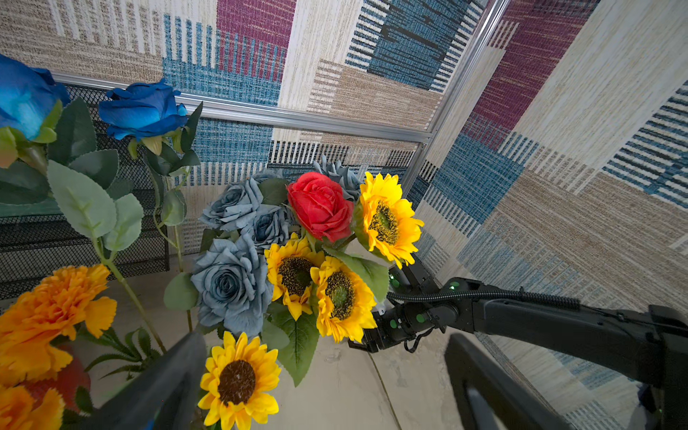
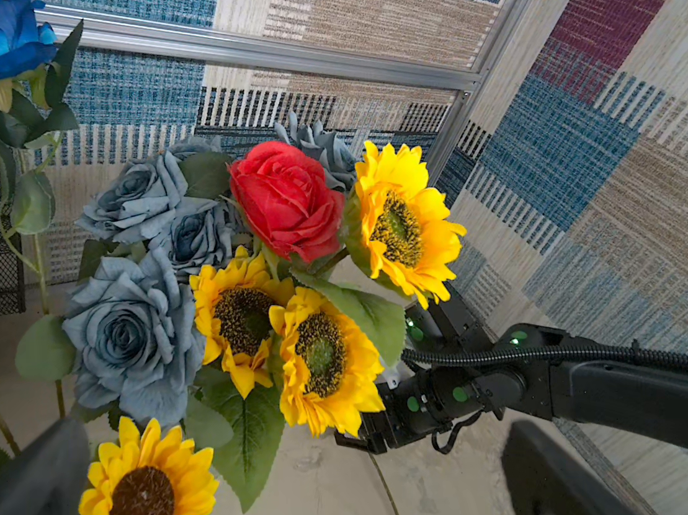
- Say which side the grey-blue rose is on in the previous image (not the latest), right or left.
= left
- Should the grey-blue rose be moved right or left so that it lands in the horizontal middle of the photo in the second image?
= right
